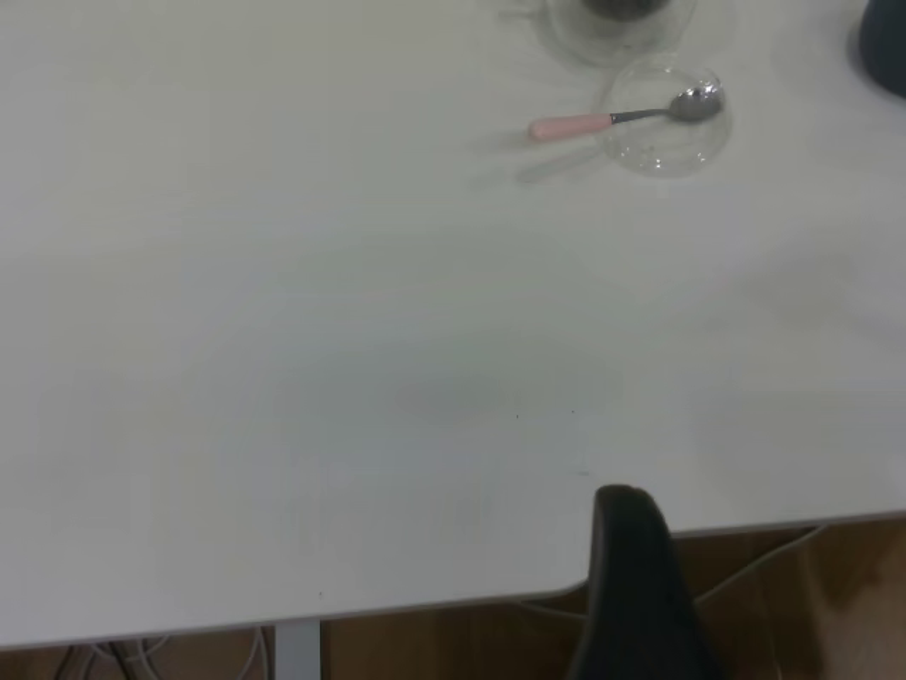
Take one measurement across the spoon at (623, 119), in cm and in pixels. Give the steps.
Real size ≈ 13.0 cm
Edges: (534, 139), (722, 98)
Size in pixels = √((722 − 534)² + (139 − 98)²) = 192 px
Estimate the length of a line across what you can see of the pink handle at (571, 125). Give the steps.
Real size ≈ 5.6 cm
Edges: (528, 132), (611, 120)
Size in pixels = √((611 − 528)² + (132 − 120)²) = 84 px
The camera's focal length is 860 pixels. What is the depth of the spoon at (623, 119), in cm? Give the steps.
Depth = focal length × real size / size in pixels = 860 × 13.0 / 192 = 58.2 cm
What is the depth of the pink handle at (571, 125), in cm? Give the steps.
Depth = focal length × real size / size in pixels = 860 × 5.6 / 84 = 57.3 cm
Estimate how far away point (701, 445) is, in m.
0.477
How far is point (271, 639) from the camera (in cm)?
157.6
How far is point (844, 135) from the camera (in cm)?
57.0
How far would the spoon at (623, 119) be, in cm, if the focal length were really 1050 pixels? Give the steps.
Depth = focal length × real size / size in pixels = 1050 × 13.0 / 192 = 71.1 cm
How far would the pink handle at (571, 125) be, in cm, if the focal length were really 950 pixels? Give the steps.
Depth = focal length × real size / size in pixels = 950 × 5.6 / 84 = 63.3 cm
